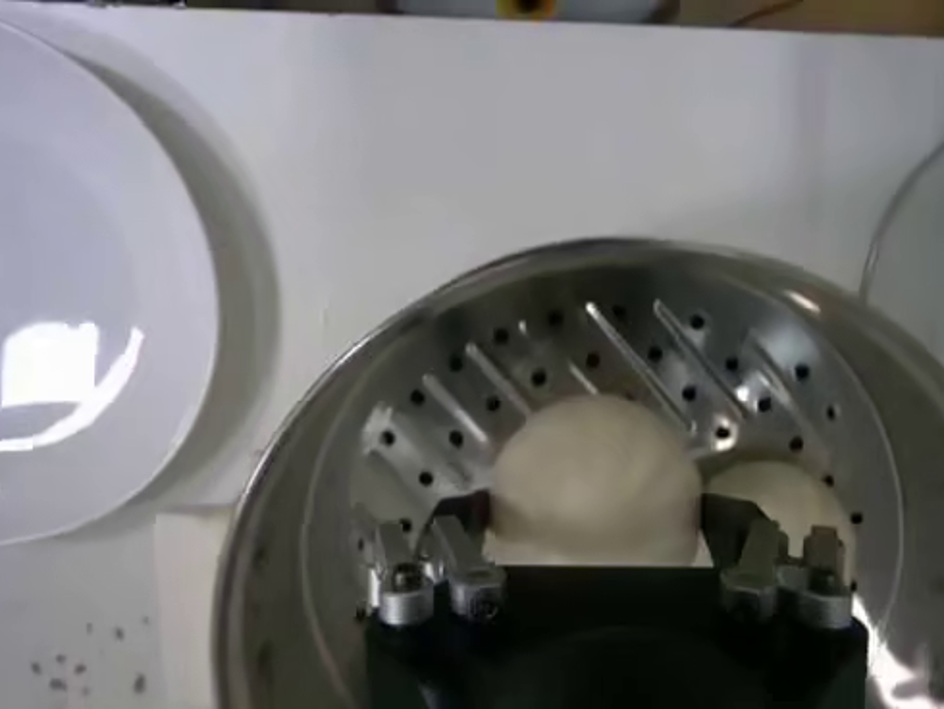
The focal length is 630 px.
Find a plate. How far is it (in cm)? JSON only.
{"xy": [79, 293], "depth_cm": 39.6}
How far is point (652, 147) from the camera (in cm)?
40.8
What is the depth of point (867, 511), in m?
0.29
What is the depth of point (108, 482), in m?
0.40
